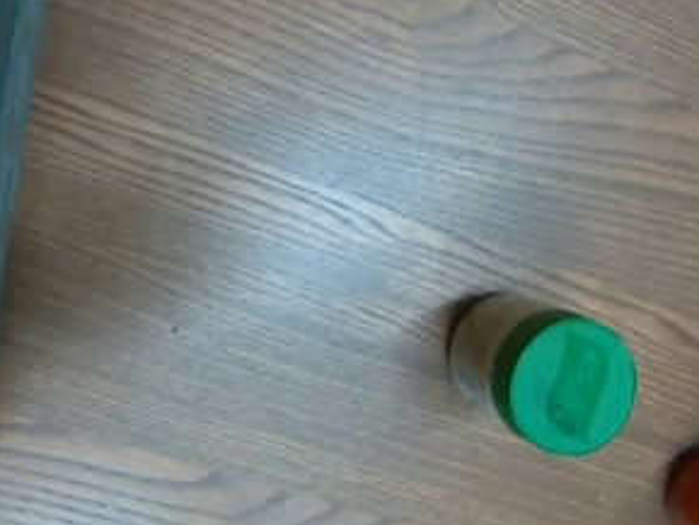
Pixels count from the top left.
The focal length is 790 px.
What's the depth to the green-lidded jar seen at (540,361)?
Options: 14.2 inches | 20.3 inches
14.2 inches
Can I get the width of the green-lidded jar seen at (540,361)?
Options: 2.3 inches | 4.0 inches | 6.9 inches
2.3 inches
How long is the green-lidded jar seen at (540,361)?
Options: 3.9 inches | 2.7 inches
3.9 inches
